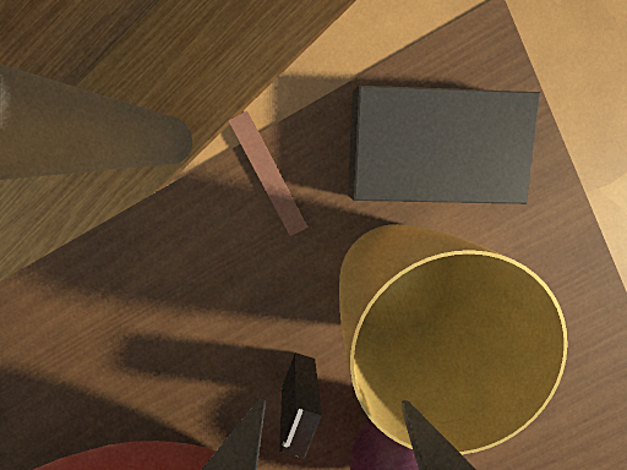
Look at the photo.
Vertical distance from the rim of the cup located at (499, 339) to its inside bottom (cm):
8.8 cm
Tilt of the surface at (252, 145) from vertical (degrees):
90 deg
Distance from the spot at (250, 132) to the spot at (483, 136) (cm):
10.7 cm
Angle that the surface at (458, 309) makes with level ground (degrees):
84 deg
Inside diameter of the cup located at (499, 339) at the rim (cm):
6.9 cm
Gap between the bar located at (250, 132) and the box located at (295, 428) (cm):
6.4 cm
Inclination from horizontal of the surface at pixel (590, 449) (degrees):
0 deg
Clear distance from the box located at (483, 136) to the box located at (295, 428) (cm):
8.9 cm
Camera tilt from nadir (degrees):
11 deg
